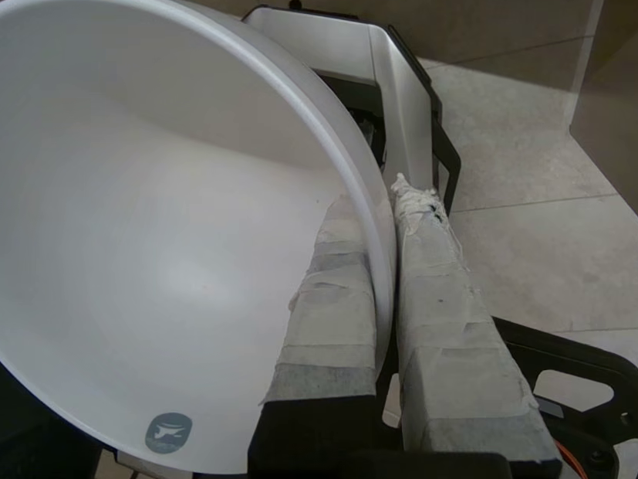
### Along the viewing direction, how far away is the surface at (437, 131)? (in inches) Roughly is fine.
Roughly 36 inches.

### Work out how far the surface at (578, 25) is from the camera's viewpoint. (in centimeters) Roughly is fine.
Roughly 96 centimeters.

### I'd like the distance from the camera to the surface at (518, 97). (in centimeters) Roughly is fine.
Roughly 104 centimeters.

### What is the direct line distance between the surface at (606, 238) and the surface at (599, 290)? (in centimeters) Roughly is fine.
Roughly 13 centimeters.

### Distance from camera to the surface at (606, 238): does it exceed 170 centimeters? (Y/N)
N.

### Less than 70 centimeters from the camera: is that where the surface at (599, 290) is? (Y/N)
N.

